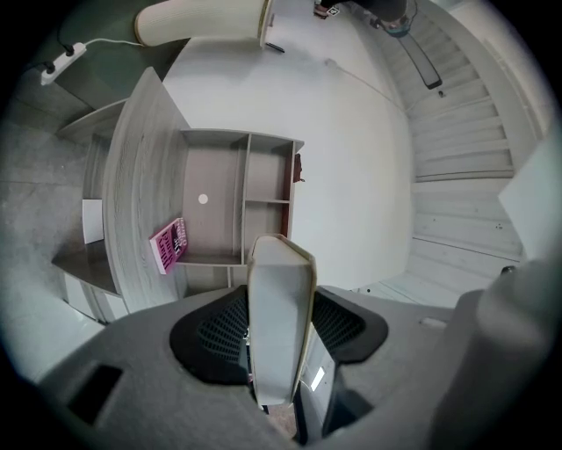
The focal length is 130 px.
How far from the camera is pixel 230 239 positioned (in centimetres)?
68.7

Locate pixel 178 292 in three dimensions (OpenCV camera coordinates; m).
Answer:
(-0.526, 0.362, 0.541)

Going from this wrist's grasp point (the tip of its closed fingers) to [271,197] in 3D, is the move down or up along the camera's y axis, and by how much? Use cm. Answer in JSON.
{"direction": "up", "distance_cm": 19.2}

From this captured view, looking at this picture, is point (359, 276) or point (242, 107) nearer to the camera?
point (242, 107)

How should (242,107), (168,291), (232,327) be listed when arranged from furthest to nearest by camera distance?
(242,107) > (168,291) > (232,327)

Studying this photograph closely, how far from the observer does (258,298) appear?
0.258ft

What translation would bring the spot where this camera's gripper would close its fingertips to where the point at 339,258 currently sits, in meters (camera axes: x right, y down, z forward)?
(0.417, 0.209, 0.779)

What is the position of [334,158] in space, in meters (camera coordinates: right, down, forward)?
(0.355, -0.421, 0.789)

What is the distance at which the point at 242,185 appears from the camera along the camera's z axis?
670 mm

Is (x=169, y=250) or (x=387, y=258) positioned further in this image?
(x=387, y=258)

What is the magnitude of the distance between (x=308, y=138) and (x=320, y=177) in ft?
0.854

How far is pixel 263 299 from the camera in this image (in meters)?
0.079

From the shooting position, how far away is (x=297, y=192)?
0.754 m

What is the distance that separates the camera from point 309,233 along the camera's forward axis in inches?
31.67

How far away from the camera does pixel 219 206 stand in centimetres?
65.7

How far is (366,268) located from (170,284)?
1348mm

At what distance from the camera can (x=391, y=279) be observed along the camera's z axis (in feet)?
4.487

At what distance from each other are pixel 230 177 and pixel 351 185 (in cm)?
78.6

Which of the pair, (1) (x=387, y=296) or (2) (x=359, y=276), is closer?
(2) (x=359, y=276)

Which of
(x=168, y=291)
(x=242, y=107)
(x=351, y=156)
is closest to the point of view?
(x=168, y=291)

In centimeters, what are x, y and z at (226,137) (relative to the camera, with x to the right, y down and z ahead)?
(-25.9, -41.4, 55.5)

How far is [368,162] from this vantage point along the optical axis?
0.868 meters

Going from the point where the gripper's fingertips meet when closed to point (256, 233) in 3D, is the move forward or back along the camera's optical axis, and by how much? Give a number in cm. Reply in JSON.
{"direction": "forward", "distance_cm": 60.8}

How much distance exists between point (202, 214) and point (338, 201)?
0.824 m

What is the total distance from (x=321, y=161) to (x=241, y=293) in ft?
2.832

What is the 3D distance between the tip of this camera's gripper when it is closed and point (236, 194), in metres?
0.640

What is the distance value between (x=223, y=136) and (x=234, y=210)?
37.6cm
